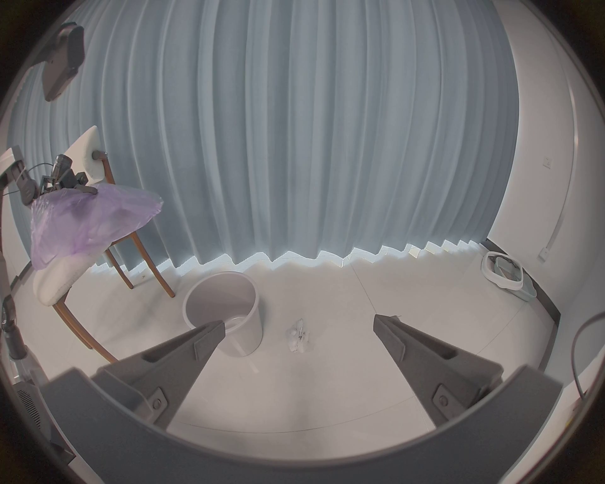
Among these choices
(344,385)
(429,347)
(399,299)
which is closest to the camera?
(429,347)

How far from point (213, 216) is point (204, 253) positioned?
0.208m

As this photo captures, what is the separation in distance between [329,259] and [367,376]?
631 mm

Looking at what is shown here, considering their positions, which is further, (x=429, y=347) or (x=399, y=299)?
(x=399, y=299)

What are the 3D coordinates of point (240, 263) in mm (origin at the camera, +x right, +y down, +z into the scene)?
(-349, 115, 908)

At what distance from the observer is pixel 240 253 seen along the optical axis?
2.743ft

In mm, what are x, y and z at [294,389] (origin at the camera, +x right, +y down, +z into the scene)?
(-22, 455, 403)

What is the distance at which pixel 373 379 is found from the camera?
41.3cm

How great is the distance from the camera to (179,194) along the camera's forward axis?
59.9cm

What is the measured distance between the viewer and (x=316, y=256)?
0.903 meters

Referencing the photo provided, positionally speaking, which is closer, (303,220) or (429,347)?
(429,347)

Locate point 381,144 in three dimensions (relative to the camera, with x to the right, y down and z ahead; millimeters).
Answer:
(366, -451, 628)

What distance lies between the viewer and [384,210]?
79.3cm

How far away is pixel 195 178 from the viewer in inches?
24.73

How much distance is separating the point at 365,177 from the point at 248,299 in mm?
717

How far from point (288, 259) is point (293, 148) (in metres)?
0.587

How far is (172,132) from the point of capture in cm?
46.2

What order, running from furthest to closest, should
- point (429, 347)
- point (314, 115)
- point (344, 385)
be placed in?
point (314, 115), point (344, 385), point (429, 347)

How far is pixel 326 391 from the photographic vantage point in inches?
15.56

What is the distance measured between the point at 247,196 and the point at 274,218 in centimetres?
17.2

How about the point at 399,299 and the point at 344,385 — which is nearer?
the point at 344,385

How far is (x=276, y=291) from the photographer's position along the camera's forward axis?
746mm

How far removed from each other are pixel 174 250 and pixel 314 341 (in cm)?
84.4
